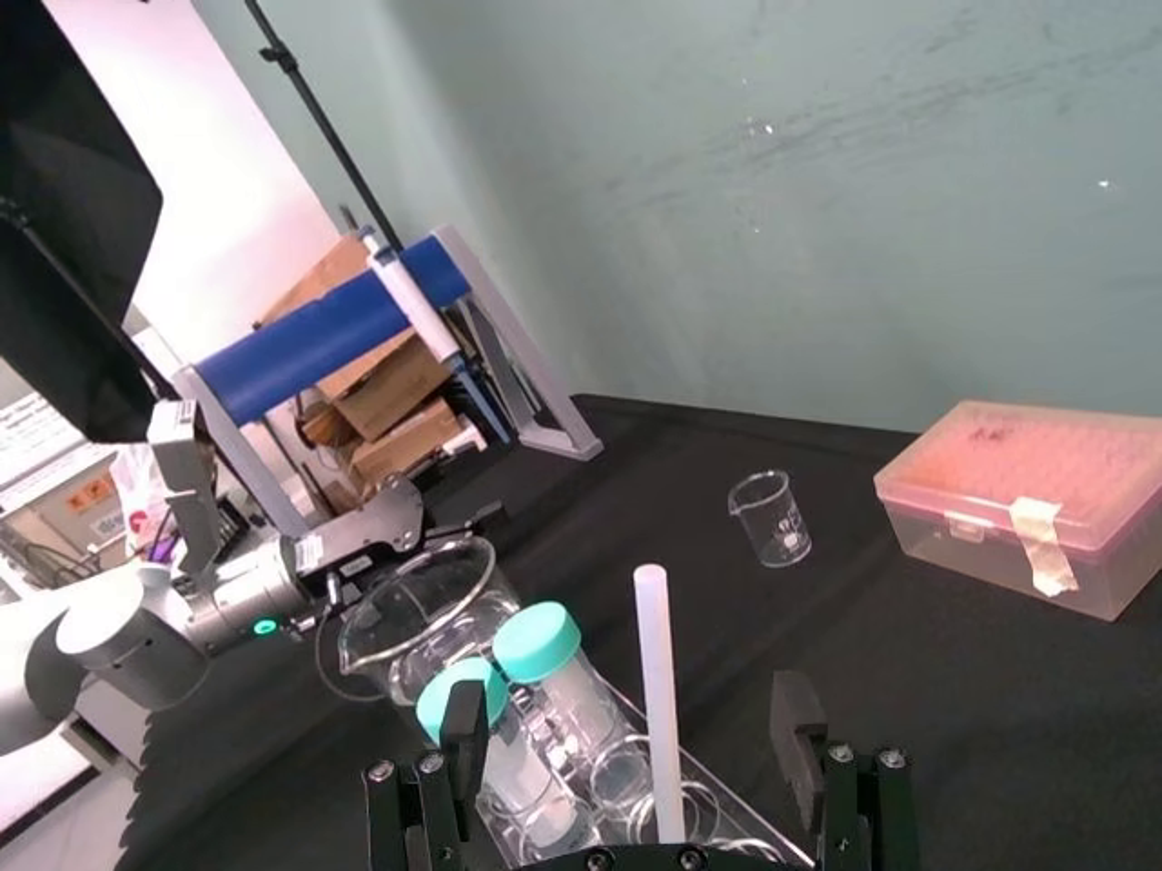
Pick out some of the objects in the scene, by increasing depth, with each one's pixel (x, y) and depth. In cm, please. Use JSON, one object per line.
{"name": "white plastic rod", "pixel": [650, 583], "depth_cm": 15.0}
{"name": "pink-lidded plastic box", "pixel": [1063, 508], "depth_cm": 30.7}
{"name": "small glass beaker", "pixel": [445, 605], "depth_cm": 42.8}
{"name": "small glass beaker", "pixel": [763, 501], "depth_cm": 43.5}
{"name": "blue paper roll", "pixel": [262, 371], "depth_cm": 64.6}
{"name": "white plastic rod", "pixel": [393, 274], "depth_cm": 67.1}
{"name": "black softbox light", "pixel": [80, 207], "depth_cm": 117.5}
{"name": "cardboard box", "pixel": [425, 432], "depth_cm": 196.1}
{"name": "cardboard box", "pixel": [384, 383], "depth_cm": 198.8}

